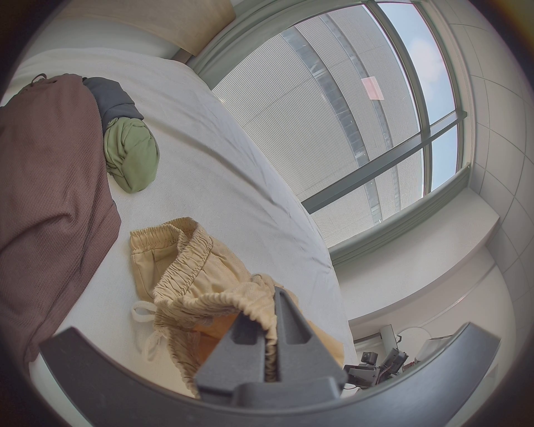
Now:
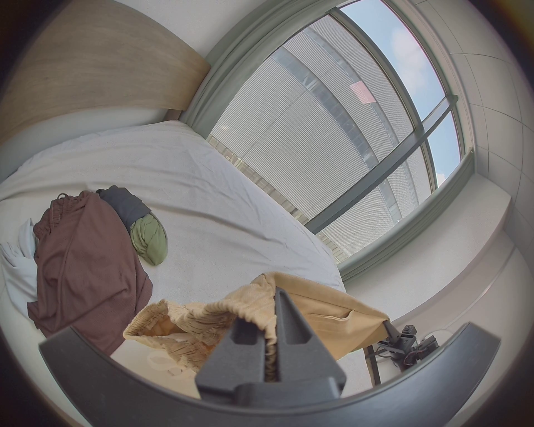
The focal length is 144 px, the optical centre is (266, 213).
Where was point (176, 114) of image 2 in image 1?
[185, 57]
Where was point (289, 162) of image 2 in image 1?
[296, 133]
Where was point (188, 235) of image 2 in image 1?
[187, 166]
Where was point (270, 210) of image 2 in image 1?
[273, 177]
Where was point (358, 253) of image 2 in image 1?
[348, 240]
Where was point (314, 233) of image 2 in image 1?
[309, 212]
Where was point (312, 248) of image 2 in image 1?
[309, 226]
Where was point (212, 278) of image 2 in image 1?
[216, 230]
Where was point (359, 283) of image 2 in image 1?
[343, 271]
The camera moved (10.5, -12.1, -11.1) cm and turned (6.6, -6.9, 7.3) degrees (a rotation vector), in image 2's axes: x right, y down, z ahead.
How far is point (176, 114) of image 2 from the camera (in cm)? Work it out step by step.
In image 1: (185, 57)
Lens distortion: too large to triangulate
Depth ≈ 82.6 cm
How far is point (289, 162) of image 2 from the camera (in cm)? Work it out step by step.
In image 1: (296, 133)
Lens distortion: too large to triangulate
Depth ≈ 123.2 cm
